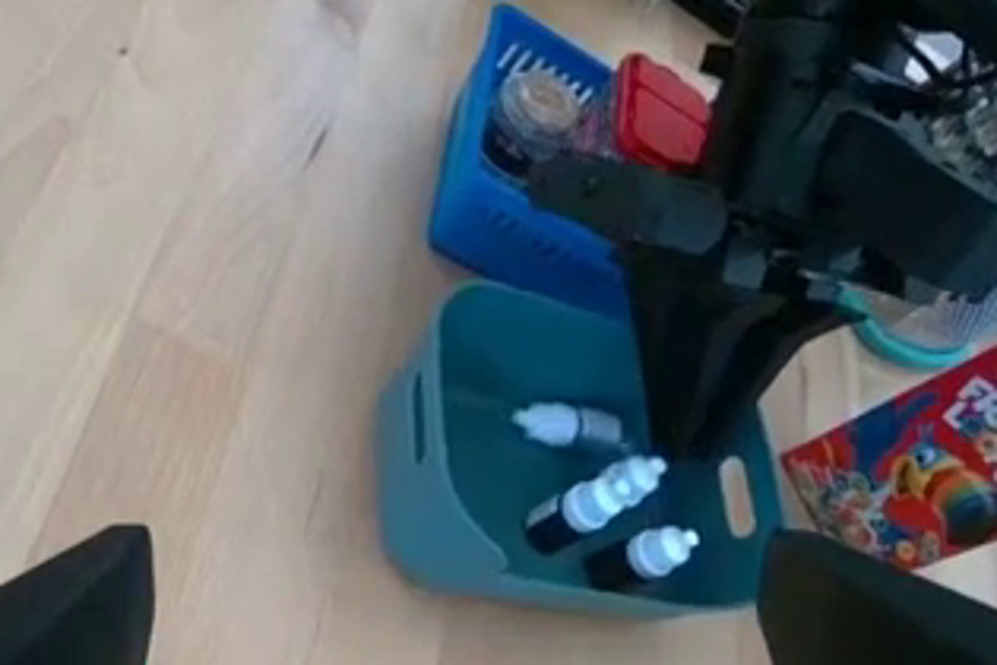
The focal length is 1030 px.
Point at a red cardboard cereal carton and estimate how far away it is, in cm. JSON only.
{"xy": [985, 454], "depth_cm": 42.7}
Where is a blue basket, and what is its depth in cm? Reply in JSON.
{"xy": [526, 248], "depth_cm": 42.7}
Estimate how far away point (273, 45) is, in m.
0.457
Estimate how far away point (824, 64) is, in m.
0.327
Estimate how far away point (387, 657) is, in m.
0.349
